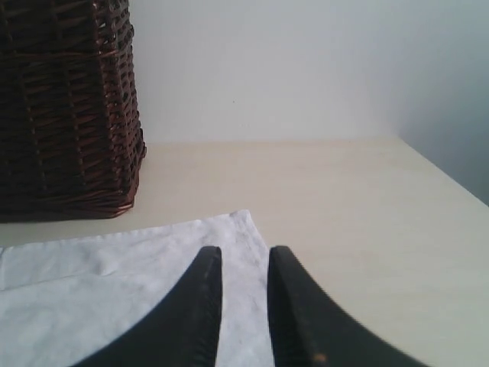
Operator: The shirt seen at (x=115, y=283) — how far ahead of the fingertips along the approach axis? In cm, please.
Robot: 21
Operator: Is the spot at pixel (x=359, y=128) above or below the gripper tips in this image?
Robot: above
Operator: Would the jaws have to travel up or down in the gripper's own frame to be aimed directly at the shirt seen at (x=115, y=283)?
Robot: down
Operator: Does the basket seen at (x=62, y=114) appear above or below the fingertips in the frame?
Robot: above
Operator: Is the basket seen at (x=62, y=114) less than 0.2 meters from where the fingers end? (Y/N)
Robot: N
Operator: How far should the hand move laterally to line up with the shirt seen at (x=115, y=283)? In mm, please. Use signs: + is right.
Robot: -124
